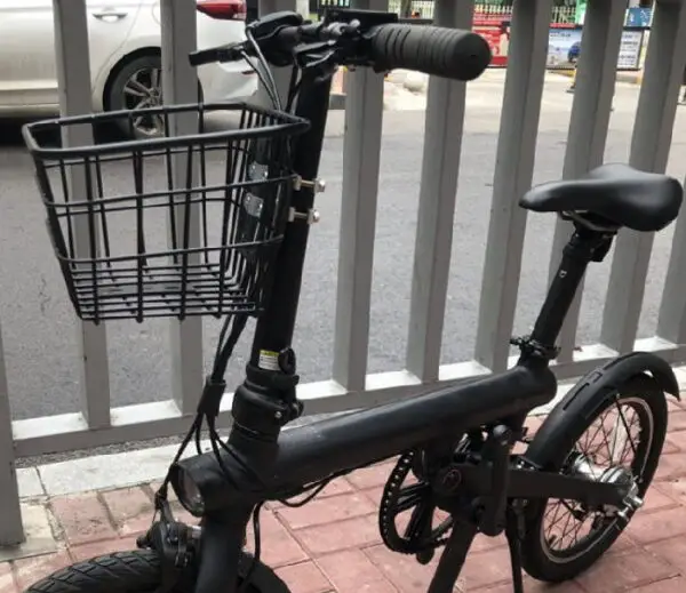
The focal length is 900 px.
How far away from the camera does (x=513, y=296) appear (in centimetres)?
331

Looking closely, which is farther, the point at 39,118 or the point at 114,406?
the point at 39,118

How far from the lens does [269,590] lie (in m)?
1.79

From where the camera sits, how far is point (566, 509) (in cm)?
250

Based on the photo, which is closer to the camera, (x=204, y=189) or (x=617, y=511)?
(x=204, y=189)

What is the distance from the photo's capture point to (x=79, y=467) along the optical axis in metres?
3.01

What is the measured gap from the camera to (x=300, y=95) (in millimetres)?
1497

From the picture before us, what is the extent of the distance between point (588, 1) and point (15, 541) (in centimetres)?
257

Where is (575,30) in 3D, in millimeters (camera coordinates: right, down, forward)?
(4261, -4879, 16484)

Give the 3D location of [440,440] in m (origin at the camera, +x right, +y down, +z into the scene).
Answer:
(0.22, 0.33, 2.06)

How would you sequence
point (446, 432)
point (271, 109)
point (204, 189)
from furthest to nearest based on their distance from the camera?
point (446, 432), point (271, 109), point (204, 189)

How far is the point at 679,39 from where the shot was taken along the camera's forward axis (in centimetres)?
326

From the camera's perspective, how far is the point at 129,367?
163 inches

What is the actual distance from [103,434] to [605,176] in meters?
1.72

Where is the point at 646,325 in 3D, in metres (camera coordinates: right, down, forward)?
(1.70, 0.16, 5.03)

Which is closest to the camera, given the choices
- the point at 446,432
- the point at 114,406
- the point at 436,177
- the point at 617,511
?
the point at 446,432

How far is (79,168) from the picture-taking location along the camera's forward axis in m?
2.47

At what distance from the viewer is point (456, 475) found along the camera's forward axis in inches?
81.6

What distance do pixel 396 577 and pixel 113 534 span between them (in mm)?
848

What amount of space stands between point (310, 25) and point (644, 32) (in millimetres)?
14069

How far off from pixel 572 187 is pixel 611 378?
62 cm

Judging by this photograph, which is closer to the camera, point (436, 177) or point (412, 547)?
point (412, 547)

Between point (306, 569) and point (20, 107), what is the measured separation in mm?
5787
